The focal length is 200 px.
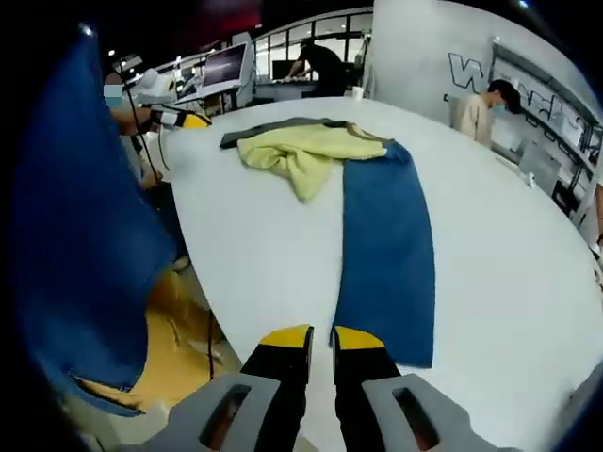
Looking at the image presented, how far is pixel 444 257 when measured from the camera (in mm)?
195

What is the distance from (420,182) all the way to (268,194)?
0.847 feet

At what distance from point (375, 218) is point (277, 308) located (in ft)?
0.50

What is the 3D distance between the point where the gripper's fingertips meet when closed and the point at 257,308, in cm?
6.5

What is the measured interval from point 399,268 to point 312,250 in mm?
89

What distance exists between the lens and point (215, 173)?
31.7 centimetres

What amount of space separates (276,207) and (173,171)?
0.29 meters

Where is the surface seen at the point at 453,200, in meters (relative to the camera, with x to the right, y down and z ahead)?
(0.242, -0.062, 0.278)

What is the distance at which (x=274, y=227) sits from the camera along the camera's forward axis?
0.22 meters

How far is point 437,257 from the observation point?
7.68 inches

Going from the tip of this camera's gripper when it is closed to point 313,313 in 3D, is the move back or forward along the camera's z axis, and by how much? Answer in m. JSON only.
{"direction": "forward", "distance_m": 0.028}

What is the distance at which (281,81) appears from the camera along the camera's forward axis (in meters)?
2.18

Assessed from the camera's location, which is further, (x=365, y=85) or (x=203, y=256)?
(x=365, y=85)

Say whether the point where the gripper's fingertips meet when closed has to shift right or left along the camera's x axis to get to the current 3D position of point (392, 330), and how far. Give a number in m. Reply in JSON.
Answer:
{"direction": "right", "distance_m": 0.054}

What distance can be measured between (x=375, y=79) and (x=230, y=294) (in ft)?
10.12

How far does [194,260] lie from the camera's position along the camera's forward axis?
0.19 m

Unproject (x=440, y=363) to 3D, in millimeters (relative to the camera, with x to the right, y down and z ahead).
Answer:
(107, 107, 116)

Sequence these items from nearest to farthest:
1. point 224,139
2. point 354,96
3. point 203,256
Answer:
point 203,256, point 224,139, point 354,96

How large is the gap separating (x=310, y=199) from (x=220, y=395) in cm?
24.1

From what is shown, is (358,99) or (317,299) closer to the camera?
(317,299)

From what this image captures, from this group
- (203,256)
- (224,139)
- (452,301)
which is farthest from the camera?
(224,139)

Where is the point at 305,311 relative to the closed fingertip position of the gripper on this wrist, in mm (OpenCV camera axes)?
(-17, 6, 29)

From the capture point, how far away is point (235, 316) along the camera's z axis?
0.15 meters

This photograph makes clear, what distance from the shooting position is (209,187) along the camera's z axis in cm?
28.5

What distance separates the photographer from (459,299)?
0.16m

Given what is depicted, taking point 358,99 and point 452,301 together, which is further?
point 358,99

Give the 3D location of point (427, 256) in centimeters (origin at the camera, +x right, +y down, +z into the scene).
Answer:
(12.5, 2.2, 19.2)
